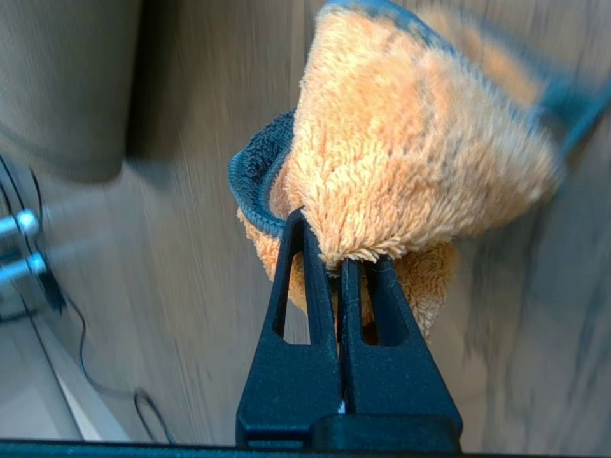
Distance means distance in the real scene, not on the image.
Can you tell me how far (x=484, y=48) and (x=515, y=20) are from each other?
15 mm

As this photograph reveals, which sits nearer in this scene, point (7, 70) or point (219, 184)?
point (7, 70)

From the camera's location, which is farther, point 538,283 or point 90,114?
point 90,114

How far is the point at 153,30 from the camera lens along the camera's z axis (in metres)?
0.325

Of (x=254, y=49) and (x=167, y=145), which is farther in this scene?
(x=167, y=145)

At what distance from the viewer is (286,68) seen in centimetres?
25.3

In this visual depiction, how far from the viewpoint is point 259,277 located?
1.215 feet

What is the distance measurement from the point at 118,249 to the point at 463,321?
52.4 cm

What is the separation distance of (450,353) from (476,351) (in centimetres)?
1.8

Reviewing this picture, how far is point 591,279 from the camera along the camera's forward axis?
0.190 m

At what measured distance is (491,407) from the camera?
25.6 centimetres

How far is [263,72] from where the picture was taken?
26.7 centimetres

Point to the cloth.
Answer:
[415,152]

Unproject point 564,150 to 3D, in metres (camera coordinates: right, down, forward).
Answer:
(0.108, -0.033, 0.173)

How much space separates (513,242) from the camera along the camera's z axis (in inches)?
8.13

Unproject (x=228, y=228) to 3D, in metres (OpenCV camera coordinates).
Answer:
(-0.072, 0.000, 0.376)

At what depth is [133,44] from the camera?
0.300 m

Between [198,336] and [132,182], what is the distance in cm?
20.7
